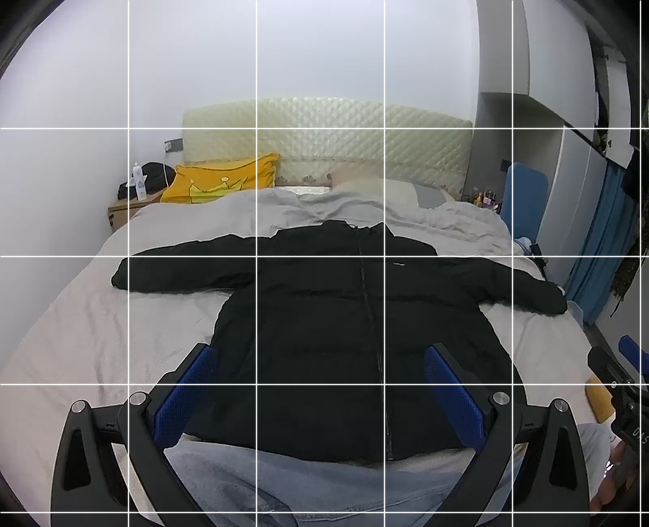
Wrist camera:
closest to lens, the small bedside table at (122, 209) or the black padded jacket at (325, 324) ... the black padded jacket
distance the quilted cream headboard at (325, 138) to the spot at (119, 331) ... 1307 mm
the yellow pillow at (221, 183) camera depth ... 1156 mm
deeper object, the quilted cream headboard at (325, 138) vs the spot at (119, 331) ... the quilted cream headboard at (325, 138)
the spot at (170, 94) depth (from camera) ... 1090 mm
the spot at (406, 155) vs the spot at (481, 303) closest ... the spot at (481, 303)
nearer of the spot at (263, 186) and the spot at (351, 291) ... the spot at (351, 291)
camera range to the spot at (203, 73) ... 1041 mm
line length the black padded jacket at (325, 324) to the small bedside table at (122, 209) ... 1417 mm
